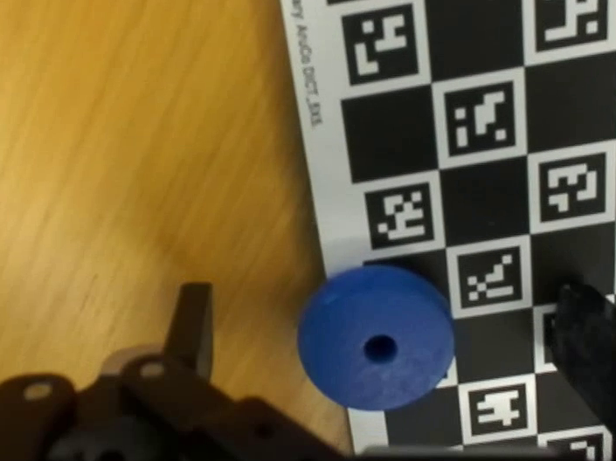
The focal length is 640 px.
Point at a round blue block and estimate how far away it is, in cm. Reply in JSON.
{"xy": [377, 342], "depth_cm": 16.1}
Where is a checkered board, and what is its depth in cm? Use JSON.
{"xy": [559, 137], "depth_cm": 14.4}
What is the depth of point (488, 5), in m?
0.134
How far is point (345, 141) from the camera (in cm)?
14.5
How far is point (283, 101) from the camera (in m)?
0.147
